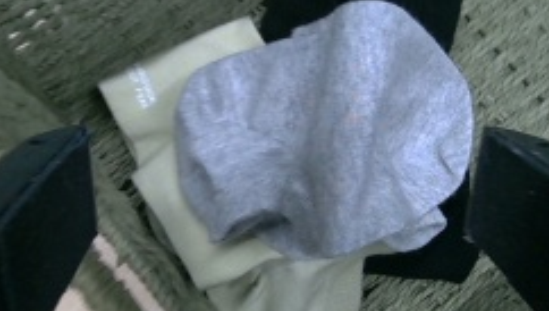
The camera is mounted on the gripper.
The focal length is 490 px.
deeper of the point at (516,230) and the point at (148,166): The point at (148,166)
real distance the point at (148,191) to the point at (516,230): 0.141 m
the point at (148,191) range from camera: 0.196 m
